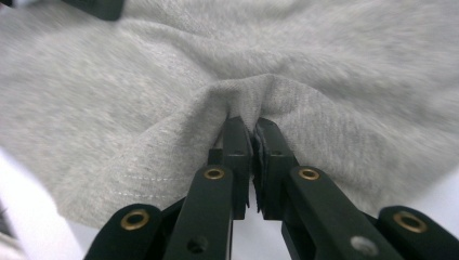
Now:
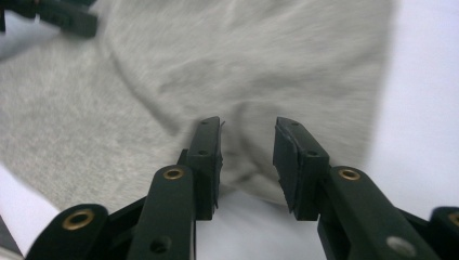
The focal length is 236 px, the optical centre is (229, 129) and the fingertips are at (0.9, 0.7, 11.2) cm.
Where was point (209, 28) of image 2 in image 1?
[260, 9]
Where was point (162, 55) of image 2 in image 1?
[202, 44]
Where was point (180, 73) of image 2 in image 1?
[223, 68]
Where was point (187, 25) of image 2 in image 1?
[233, 3]
